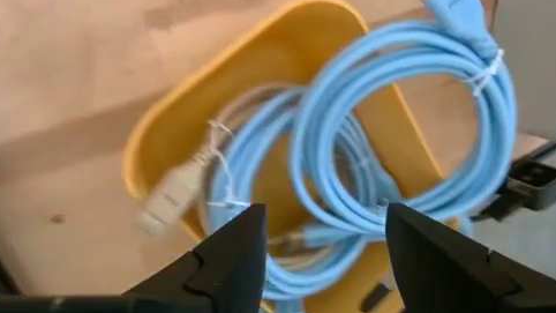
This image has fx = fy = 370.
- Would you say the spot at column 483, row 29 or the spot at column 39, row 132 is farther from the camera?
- the spot at column 39, row 132
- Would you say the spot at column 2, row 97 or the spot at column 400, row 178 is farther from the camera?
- the spot at column 400, row 178
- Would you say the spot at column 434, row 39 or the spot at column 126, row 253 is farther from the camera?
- the spot at column 126, row 253
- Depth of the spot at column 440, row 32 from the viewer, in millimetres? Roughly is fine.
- about 181 mm
